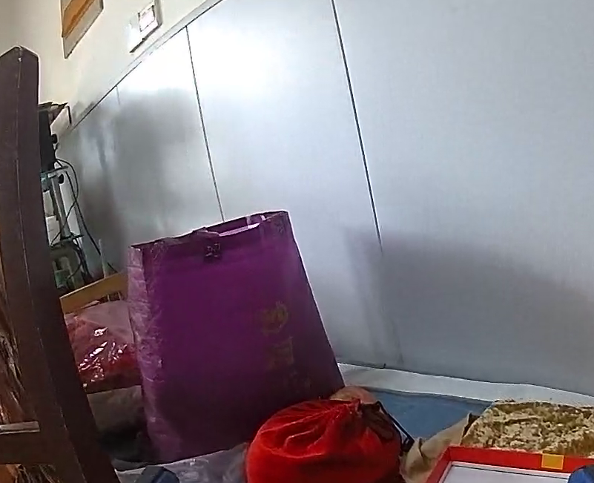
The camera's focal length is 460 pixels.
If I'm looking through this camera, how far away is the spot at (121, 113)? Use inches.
47.2 inches.
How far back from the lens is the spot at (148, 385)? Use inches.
20.8 inches.
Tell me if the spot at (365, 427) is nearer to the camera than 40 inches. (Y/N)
Y.
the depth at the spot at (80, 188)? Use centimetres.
153.7 centimetres.
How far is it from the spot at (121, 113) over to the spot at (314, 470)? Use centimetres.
111.5 centimetres.
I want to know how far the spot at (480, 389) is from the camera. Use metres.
0.595 metres.
